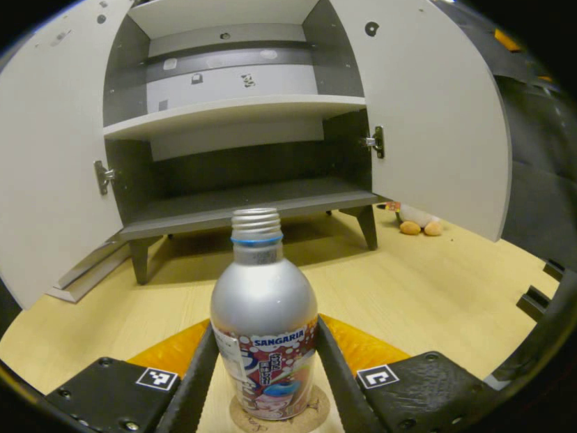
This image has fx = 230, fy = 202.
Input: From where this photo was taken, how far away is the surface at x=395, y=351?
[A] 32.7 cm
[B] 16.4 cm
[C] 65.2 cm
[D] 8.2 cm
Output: D
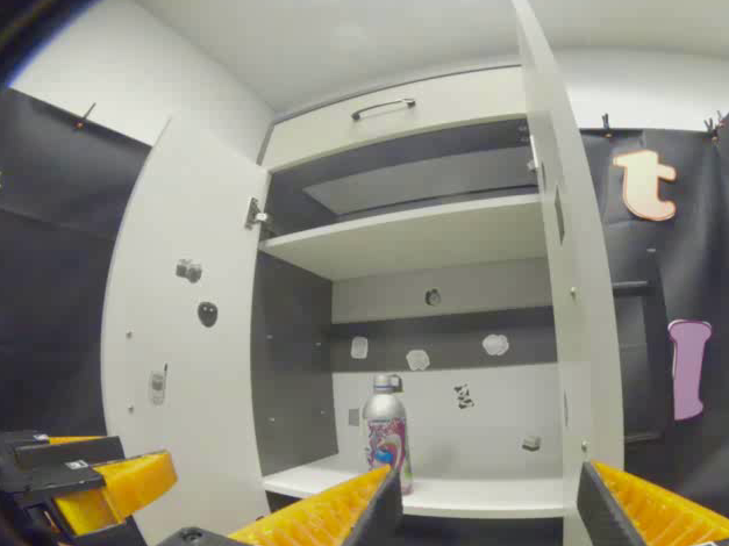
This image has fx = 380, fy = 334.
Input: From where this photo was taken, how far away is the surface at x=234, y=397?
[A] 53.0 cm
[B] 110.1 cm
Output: A
